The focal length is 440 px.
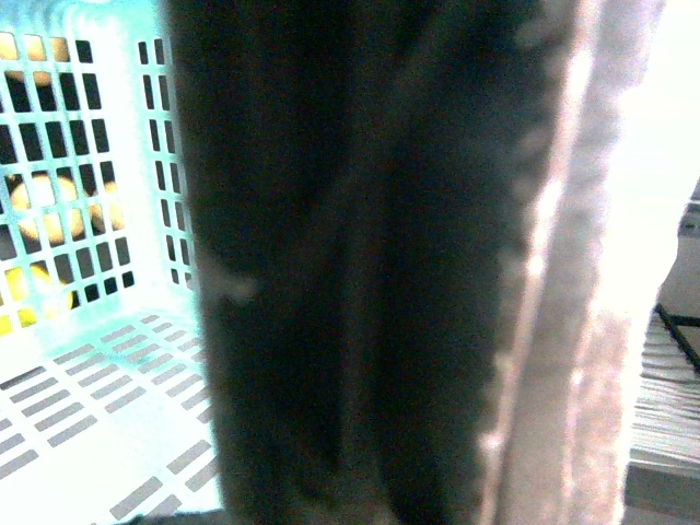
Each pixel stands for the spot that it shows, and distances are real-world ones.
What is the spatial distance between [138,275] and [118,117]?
0.358 ft

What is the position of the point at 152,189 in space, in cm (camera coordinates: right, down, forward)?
(-14.2, -5.7, 31.4)

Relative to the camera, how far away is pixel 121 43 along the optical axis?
0.28 m

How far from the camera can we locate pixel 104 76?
10.98 inches

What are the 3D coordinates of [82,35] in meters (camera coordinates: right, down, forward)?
(-0.164, -0.143, 0.266)

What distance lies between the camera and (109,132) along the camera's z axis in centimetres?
28.8

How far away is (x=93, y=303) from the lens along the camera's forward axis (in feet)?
0.98

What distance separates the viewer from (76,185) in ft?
0.94

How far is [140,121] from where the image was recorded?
30.0 centimetres

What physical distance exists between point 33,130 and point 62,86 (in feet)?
0.11

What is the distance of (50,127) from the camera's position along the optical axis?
26.3 cm

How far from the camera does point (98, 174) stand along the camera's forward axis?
0.960 ft

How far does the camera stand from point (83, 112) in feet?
0.90

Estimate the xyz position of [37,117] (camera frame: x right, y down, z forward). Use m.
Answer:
(-0.187, -0.090, 0.259)
